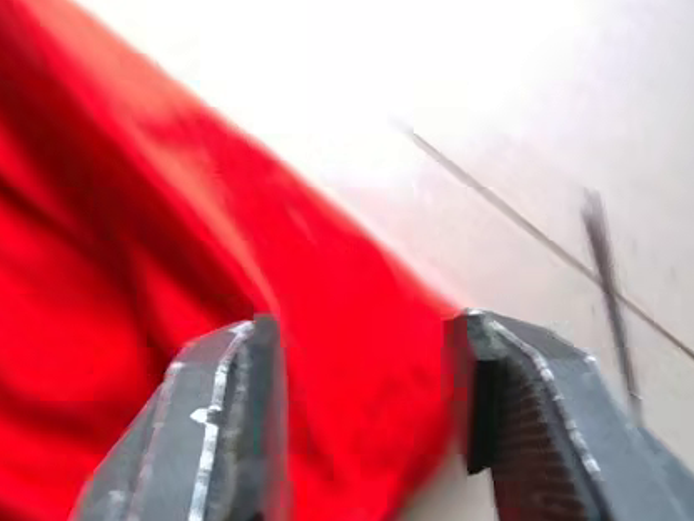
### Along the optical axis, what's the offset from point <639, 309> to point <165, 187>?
-34 mm

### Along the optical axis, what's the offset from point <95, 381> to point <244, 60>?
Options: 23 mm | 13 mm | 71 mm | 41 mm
41 mm

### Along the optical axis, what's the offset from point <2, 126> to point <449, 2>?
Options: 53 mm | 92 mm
53 mm

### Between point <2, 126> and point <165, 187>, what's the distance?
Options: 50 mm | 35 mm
50 mm

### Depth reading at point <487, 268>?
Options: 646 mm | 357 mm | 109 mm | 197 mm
197 mm

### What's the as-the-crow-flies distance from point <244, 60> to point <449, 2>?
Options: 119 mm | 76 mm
76 mm

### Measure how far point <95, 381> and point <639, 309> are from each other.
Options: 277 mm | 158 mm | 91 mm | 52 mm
158 mm

